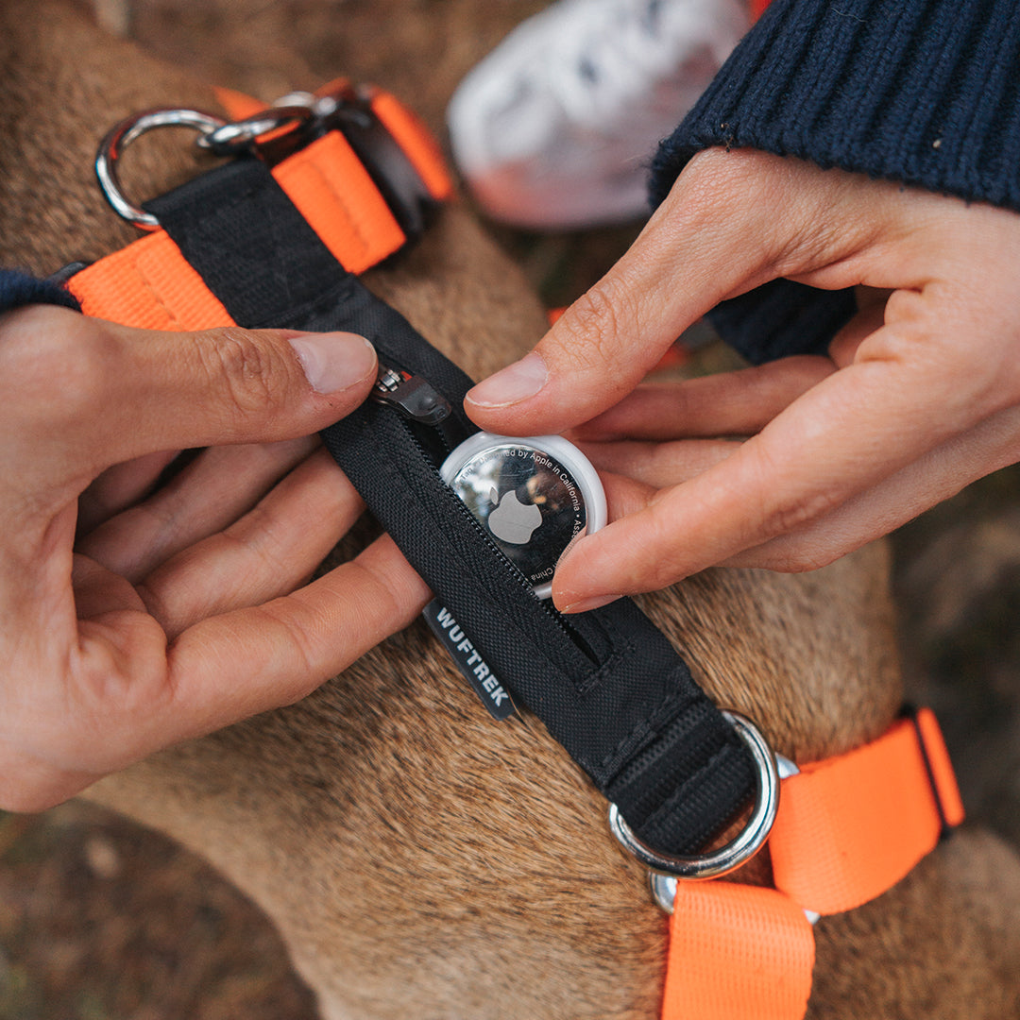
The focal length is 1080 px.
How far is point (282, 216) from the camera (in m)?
0.229
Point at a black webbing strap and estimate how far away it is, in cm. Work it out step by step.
Position in the image: (448, 547)
Edge pixels: (198, 179), (713, 832)
Size in the image = sqrt((713 - 198)^2 + (832 - 179)^2) = 832 px
Actual size: about 16.6 cm
Distance = focal length * actual size / size in the image = 1080 * 16.6 / 832 = 21.5 cm
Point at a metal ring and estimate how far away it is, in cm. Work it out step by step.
Position in the image: (736, 844)
Edge pixels: (652, 869), (776, 772)
Size in the image = sqrt((776 - 652)^2 + (869 - 772)^2) = 157 px
Actual size: about 3.1 cm
Distance = focal length * actual size / size in the image = 1080 * 3.1 / 157 = 21.3 cm
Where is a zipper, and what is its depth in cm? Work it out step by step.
Position in the image: (432, 416)
Edge pixels: (381, 365), (590, 660)
Size in the image = sqrt((590 - 381)^2 + (660 - 365)^2) = 362 px
Actual size: about 7.1 cm
Distance = focal length * actual size / size in the image = 1080 * 7.1 / 362 = 21.2 cm
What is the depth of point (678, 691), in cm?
21.5
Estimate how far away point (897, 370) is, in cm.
19.4
